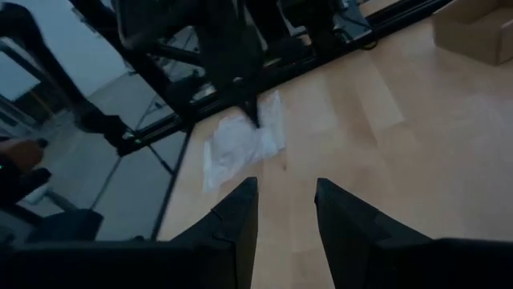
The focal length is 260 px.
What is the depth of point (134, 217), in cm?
175.3
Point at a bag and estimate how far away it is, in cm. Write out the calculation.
Location: (232, 152)
Edge pixels: (203, 163), (282, 117)
Size in the image = √((282 − 203)² + (163 − 117)²) = 91 px
Physical size ≈ 18.0 cm
Depth = focal length × physical size ÷ size in the image = 260 × 18.0 ÷ 91 = 51.4 cm
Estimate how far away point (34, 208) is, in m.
1.184
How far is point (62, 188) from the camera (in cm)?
289.6
